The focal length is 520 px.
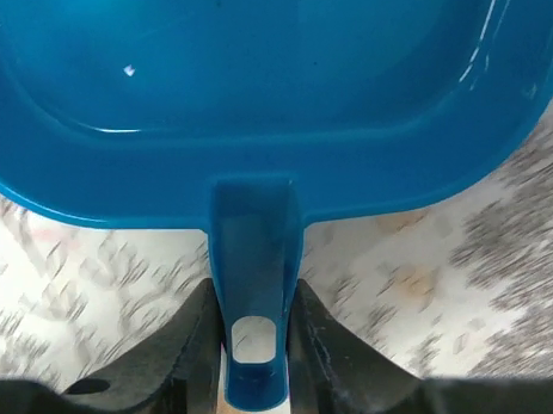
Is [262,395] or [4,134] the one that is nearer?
[4,134]

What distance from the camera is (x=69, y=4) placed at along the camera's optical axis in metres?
0.103

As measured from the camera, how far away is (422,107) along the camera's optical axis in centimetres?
11.8

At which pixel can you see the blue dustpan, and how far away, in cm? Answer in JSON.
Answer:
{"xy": [223, 53], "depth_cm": 11.0}

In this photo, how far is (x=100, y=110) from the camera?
0.375 feet

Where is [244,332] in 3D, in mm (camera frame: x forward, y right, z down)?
(124, -8, 30)

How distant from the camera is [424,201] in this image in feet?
0.352

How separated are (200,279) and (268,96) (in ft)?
0.195

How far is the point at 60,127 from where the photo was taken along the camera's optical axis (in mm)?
114

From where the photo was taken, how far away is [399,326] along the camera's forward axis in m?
0.168

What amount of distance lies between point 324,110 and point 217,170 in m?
0.028

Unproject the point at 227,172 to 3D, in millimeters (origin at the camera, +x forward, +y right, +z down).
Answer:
(113, -11, -7)

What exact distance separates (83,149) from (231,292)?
4.6cm

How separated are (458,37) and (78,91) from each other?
0.082m

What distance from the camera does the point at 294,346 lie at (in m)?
0.118

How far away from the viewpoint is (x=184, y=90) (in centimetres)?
11.4

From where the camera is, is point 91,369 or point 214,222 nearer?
point 214,222
